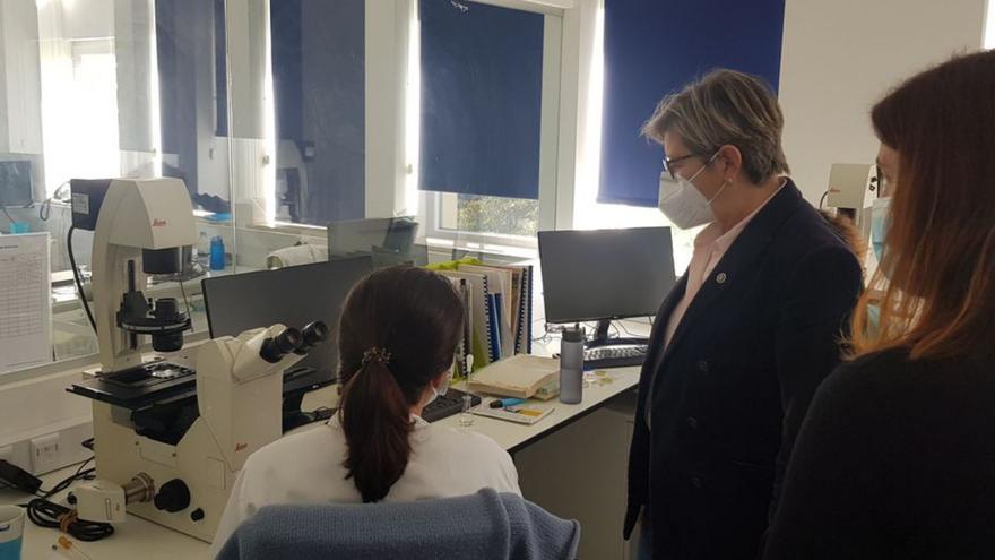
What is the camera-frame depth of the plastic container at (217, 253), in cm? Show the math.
Edge pixels: (217, 235), (217, 270)
True size across the line of sight: about 15.9 cm
Size in pixels = 270 - 235 = 35 px
Focal length: about 840 px
Distance = focal length * true size / size in pixels = 840 * 15.9 / 35 = 381.6 cm
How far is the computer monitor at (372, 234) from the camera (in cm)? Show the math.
Edge pixels: (327, 238), (416, 235)
True size across the line of sight: about 31.4 cm
Size in pixels = sqrt((416 - 327)^2 + (238 - 235)^2) = 89 px
Distance = focal length * true size / size in pixels = 840 * 31.4 / 89 = 296.4 cm
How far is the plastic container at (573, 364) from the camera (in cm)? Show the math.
Edge pixels: (571, 326), (571, 404)
True size across the line of sight: about 24.0 cm
Size in pixels = 404 - 326 = 78 px
Distance = focal length * true size / size in pixels = 840 * 24.0 / 78 = 258.5 cm
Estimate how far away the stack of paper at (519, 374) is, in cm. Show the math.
Edge pixels: (469, 377), (558, 382)
True size across the line of sight: about 28.0 cm
Size in pixels = sqrt((558 - 469)^2 + (382 - 377)^2) = 89 px
Distance = focal length * true size / size in pixels = 840 * 28.0 / 89 = 264.3 cm
